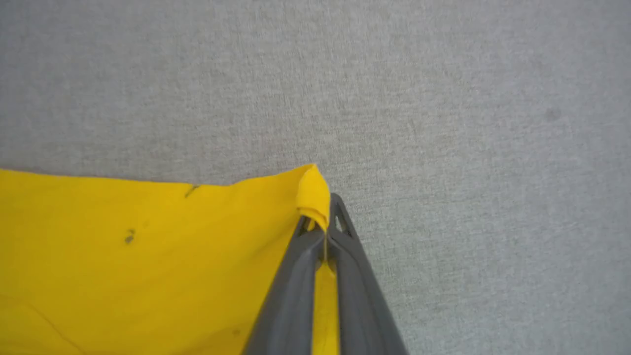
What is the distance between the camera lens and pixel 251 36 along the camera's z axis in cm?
14.1

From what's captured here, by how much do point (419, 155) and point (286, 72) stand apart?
0.293 feet

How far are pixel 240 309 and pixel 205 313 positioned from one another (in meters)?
0.018

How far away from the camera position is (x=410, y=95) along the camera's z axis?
0.142 meters

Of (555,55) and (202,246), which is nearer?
(202,246)

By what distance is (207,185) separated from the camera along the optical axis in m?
0.128

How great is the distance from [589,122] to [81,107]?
312mm

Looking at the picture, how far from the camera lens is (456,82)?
0.146 m

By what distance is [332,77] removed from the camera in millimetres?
140

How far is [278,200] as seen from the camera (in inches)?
4.92

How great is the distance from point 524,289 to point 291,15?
0.212 metres

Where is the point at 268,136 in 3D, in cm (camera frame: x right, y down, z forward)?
(-2.6, -2.2, 13.3)

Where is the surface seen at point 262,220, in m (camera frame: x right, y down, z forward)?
(-0.028, 0.023, 0.125)

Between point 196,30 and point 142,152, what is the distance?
7.7 centimetres

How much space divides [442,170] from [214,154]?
12.8 centimetres

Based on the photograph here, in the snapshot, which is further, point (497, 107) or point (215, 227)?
point (497, 107)

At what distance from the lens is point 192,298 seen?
121mm

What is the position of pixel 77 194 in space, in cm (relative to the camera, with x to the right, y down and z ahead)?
(-12.5, 0.9, 12.2)

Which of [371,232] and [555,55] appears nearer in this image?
[371,232]

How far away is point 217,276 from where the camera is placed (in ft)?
0.403

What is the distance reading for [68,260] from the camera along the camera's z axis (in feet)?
0.387
